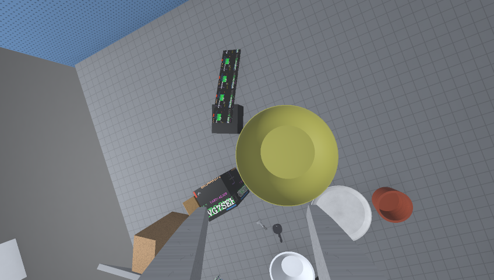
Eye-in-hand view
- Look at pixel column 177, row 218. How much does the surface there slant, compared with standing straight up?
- approximately 0 deg
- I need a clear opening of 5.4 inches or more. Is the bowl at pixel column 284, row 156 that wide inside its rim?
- yes
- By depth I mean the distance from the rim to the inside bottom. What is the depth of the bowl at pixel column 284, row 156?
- approximately 3.3 inches
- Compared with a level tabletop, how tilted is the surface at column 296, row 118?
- approximately 49 deg
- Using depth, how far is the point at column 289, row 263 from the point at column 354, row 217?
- approximately 7.7 inches
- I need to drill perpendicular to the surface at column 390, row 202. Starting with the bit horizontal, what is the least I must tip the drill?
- approximately 90 deg
